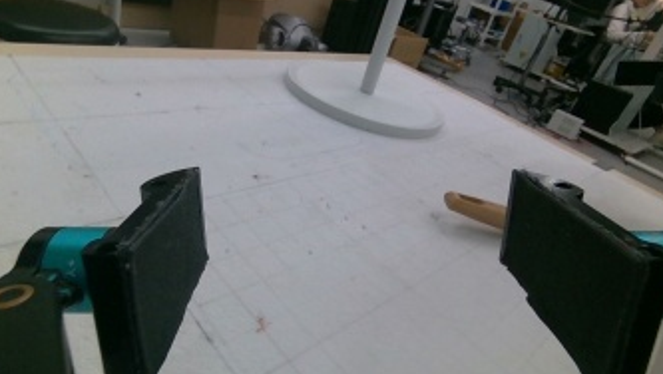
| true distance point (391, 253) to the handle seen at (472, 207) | 0.1 metres |
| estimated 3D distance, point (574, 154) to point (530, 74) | 3.4 metres |
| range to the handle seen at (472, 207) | 0.3 metres |
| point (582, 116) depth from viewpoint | 3.2 metres |
